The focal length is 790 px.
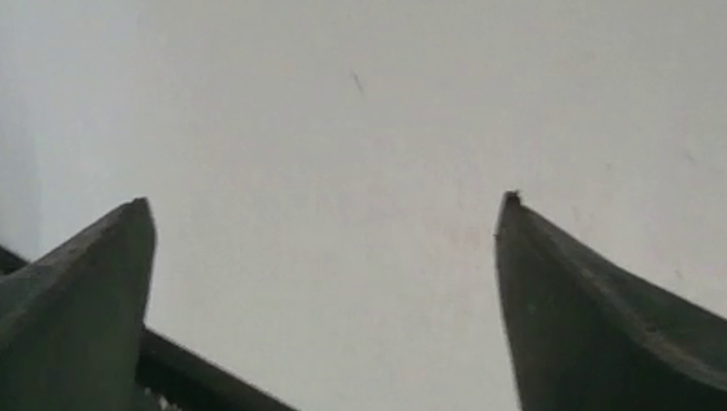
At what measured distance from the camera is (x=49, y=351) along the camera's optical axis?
0.308ft

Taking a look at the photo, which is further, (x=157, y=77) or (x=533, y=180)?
(x=157, y=77)

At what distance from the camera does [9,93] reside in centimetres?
46.4

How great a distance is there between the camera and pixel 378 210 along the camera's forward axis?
33.7cm

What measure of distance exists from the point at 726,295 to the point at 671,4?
0.099 m

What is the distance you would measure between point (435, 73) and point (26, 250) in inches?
12.64

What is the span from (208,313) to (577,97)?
230mm

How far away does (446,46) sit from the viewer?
0.982 feet

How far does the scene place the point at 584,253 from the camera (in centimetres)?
12.0

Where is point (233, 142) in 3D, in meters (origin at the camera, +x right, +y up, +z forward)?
(-0.063, 0.030, 0.373)

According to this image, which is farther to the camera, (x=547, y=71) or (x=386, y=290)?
(x=386, y=290)

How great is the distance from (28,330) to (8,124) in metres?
0.432

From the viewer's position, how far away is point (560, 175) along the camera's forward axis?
0.949 ft

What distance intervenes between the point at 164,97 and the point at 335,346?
0.491 ft

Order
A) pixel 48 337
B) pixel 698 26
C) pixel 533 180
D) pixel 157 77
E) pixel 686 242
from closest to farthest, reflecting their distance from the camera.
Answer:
pixel 48 337
pixel 698 26
pixel 686 242
pixel 533 180
pixel 157 77

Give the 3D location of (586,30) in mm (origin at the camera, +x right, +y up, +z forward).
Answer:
(77, 61, 269)

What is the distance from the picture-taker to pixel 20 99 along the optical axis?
0.459 meters

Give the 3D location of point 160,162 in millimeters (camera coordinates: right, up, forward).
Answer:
(-106, 23, 405)

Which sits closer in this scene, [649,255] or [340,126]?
[649,255]

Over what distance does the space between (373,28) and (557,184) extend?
9.5cm

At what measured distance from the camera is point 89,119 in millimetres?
428

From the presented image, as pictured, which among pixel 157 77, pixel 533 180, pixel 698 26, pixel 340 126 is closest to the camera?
pixel 698 26

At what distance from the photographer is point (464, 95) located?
30.1 centimetres
